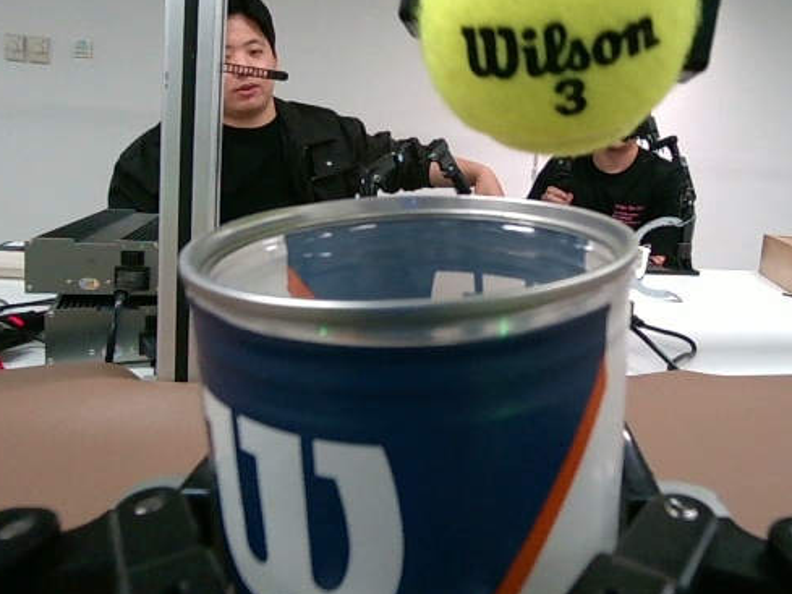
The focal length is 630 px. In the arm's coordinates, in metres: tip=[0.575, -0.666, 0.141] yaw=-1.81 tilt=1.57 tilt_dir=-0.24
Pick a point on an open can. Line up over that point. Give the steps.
Open can: pixel (415, 394)
Where the gripper would land: (435, 457)
Offset right in the image ≈ 0.000 m
Offset up in the image ≈ -0.078 m (measured in the arm's xy plane; from this camera angle, the point appears above the landing spot)
Image right, in the arm's axes = (cos(yaw), sin(yaw)) = (cos(-1.81), sin(-1.81)) = (-0.237, -0.972)
Image up, in the arm's axes = (-sin(yaw), cos(yaw)) = (0.972, -0.237)
Move = offset right × image right + offset up × image up = 0.000 × (-0.237, -0.972) + (-0.078) × (0.972, -0.237) = (-0.076, 0.018) m
Target = tip + move = (0.575, -0.666) + (-0.076, 0.018) = (0.499, -0.648) m
Length of the move = √((-0.076)² + 0.018²) = 0.078 m
Already lined up (within 0.02 m)? 0.078 ≥ 0.02, so no
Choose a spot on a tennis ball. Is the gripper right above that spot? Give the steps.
Tennis ball: pixel (557, 4)
Where the gripper would land: (435, 457)
Offset right in the image ≈ 0.021 m
Offset up in the image ≈ -0.012 m (measured in the arm's xy plane; from this camera angle, the point appears above the landing spot)
Image right, in the arm's axes = (cos(yaw), sin(yaw)) = (cos(-1.81), sin(-1.81)) = (-0.237, -0.972)
Image up, in the arm's axes = (-sin(yaw), cos(yaw)) = (0.972, -0.237)
Move = offset right × image right + offset up × image up = 0.021 × (-0.237, -0.972) + (-0.012) × (0.972, -0.237) = (-0.017, -0.018) m
Target = tip + move = (0.575, -0.666) + (-0.017, -0.018) = (0.558, -0.684) m
Length of the move = √((-0.017)² + (-0.018)²) = 0.025 m
Lined up (within 0.02 m)? 0.025 ≥ 0.02, so no
